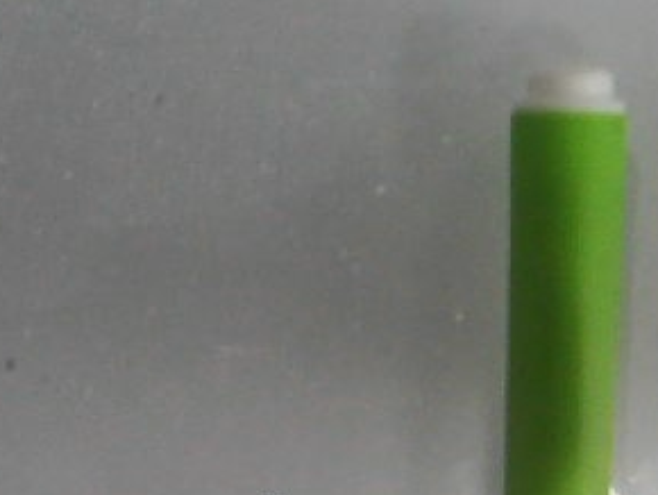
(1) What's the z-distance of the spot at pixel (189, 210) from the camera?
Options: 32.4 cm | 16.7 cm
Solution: 16.7 cm
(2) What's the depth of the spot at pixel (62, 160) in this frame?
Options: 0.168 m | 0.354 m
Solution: 0.168 m
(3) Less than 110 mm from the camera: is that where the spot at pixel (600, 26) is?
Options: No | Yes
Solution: No
